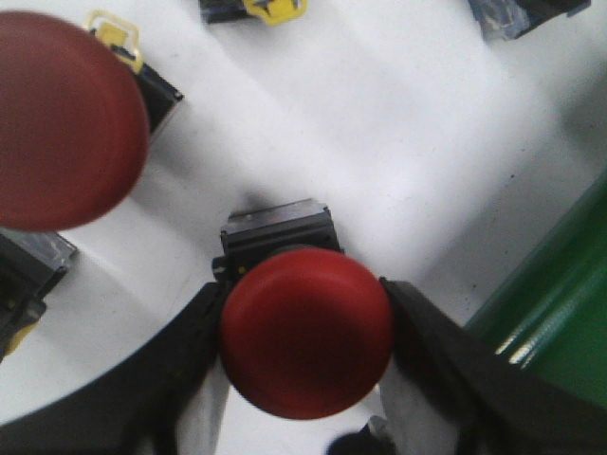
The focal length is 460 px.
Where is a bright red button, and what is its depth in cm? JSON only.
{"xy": [306, 319], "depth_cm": 10.0}
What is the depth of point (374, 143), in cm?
17.3
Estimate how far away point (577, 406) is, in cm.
6.6
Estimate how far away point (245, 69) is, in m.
0.159
